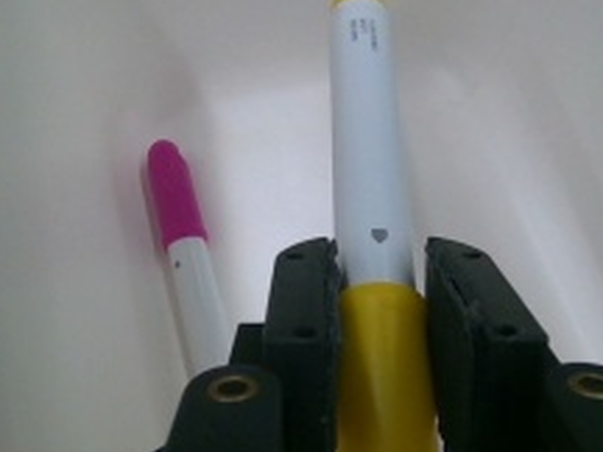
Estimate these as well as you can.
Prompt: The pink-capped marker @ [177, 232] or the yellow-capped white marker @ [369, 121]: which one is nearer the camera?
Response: the yellow-capped white marker

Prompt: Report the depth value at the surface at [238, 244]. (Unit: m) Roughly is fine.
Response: 0.24 m

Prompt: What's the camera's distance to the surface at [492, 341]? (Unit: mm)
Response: 71 mm

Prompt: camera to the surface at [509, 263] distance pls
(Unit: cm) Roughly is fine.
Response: 24 cm

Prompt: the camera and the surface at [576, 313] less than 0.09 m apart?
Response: no

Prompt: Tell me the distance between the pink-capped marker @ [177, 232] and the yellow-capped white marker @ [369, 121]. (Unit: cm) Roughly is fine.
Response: 12 cm

